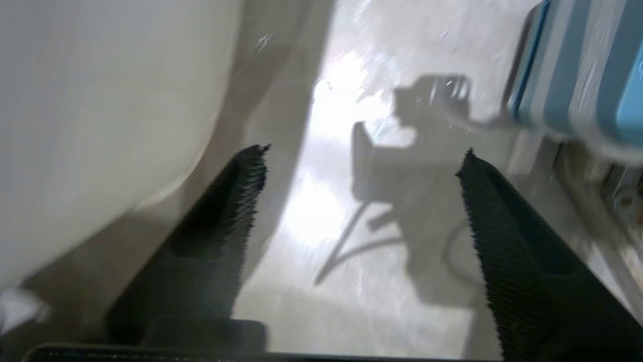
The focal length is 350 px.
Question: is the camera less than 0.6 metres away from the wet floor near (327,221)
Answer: yes

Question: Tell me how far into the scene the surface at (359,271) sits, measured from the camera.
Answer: That's 38.3 centimetres.

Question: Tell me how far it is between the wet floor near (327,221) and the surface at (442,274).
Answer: Just about 13.6 centimetres.

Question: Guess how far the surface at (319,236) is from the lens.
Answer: That's 37.8 centimetres.

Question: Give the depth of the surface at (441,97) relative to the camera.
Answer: I'd estimate 32.0 centimetres.

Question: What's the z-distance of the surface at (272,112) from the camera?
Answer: Close to 34.8 centimetres.

